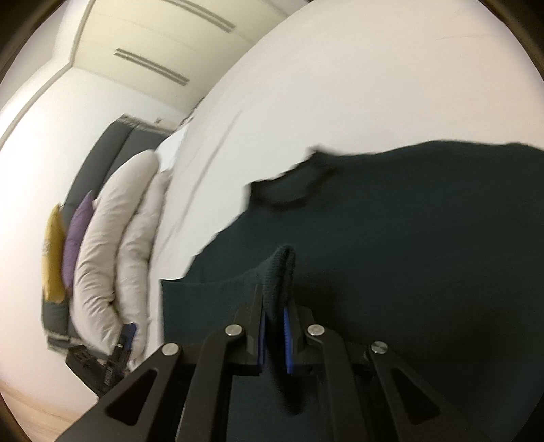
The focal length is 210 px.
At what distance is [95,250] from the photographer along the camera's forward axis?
19.51 inches

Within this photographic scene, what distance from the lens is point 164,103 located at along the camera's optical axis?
1.791 m

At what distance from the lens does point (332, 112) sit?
0.192 meters

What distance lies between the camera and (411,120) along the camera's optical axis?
120mm

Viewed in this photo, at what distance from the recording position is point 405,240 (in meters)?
0.115

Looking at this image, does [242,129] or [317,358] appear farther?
[242,129]

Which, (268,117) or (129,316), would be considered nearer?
(268,117)

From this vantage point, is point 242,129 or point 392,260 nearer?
point 392,260

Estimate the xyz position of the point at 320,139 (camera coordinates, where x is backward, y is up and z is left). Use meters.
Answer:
(-0.195, 0.099, -0.050)

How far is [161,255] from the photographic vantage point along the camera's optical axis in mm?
560

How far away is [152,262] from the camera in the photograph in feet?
2.136

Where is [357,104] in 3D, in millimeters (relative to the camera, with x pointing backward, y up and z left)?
(-167, 132, -86)

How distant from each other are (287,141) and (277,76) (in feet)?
0.808

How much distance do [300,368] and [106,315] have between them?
666 mm

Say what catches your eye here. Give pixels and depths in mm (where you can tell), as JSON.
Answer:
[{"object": "sleeve cuff", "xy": [280, 272]}, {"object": "dark green sweater", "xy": [408, 231], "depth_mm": 115}, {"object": "white bed", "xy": [357, 85], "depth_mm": 173}]

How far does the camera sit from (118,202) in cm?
62.4

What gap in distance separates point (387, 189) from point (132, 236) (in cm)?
77.2

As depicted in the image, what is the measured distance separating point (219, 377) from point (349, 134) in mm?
199
